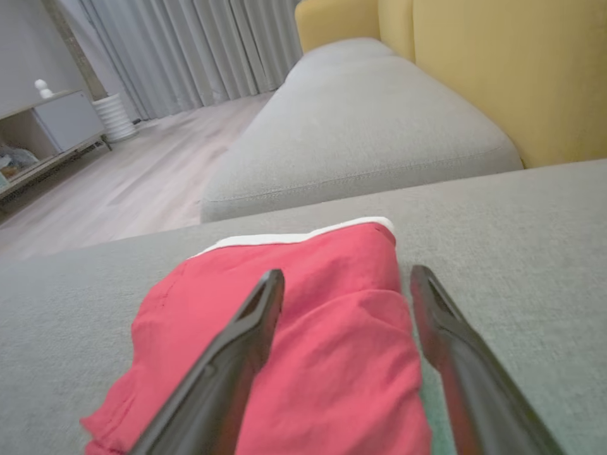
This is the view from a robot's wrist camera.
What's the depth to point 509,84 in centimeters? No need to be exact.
51
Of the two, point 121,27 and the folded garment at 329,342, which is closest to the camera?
folded garment at 329,342
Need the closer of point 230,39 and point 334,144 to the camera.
point 334,144
